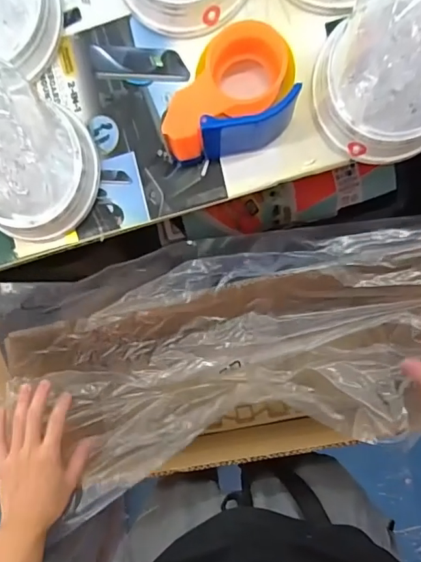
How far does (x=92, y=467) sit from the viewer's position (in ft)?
1.694

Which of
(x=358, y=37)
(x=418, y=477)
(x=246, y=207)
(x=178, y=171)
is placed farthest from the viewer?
(x=418, y=477)

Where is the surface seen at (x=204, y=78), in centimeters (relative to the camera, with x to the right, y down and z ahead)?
(-0.9, -19.0, 51.9)

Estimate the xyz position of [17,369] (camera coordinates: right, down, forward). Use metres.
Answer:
(-0.252, 0.119, 0.569)

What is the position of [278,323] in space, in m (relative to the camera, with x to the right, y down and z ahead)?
(0.081, 0.059, 0.567)

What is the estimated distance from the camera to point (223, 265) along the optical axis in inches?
22.24

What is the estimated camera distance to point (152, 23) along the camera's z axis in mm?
584

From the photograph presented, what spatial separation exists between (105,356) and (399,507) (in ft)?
3.460

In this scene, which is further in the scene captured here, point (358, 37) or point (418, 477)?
point (418, 477)

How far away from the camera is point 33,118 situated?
0.531 metres

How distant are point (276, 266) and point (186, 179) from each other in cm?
14.7

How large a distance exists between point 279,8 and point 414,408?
0.463 m

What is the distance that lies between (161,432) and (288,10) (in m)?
0.492

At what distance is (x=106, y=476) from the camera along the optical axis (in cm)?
50.4

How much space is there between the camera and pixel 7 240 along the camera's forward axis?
0.572m

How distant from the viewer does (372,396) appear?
528mm

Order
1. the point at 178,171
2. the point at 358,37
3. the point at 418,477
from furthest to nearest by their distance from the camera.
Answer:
the point at 418,477 > the point at 178,171 > the point at 358,37

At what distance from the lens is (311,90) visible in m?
0.567

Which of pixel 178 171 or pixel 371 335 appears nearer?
pixel 178 171

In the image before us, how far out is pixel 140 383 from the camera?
1.921 ft

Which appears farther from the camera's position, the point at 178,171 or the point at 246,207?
the point at 246,207

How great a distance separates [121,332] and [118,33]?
33.7 centimetres

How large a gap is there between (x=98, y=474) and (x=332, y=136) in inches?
18.40
